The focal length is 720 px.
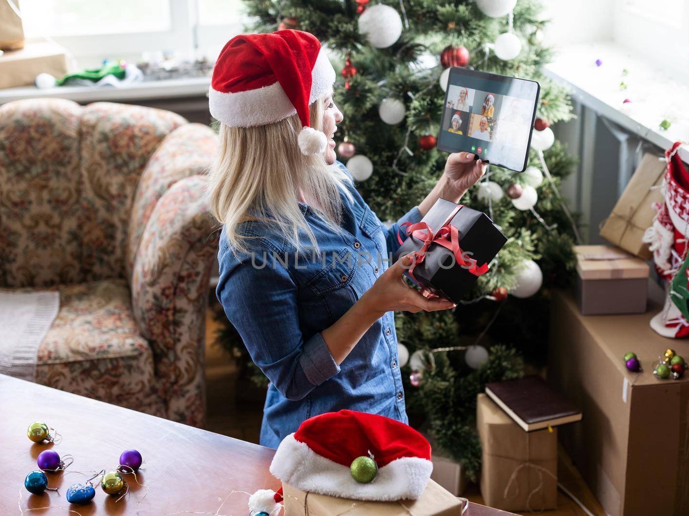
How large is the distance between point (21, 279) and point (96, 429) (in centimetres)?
137

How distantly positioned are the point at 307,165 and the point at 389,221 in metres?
0.72

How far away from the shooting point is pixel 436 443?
6.55ft

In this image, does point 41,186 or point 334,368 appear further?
point 41,186

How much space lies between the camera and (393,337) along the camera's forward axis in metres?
1.34

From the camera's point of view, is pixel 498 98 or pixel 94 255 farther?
pixel 94 255

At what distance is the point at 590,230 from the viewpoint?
89.9 inches

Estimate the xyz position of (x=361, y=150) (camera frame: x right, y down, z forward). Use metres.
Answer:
(0.05, -0.29, 1.91)

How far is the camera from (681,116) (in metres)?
1.63

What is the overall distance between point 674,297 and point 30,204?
1.91 m

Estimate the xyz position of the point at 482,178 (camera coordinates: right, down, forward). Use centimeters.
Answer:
(37, -22, 193)

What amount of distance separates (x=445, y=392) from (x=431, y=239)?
0.98 m

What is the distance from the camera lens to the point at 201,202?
188 centimetres

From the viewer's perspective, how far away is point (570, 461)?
2.06 metres

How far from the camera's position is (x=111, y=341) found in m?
1.93

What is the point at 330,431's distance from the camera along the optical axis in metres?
0.89

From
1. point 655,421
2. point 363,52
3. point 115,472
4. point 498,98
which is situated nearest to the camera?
point 115,472

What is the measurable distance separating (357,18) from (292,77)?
32.8 inches

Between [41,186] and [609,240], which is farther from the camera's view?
[41,186]

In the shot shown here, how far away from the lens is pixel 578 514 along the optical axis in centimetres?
185

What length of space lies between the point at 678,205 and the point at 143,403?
1.41 metres

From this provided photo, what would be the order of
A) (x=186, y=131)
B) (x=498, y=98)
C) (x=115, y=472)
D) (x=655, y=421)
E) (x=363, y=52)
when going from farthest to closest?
(x=186, y=131) > (x=363, y=52) > (x=655, y=421) > (x=498, y=98) > (x=115, y=472)

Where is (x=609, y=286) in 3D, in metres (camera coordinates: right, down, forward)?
(0.69, 0.07, 1.85)
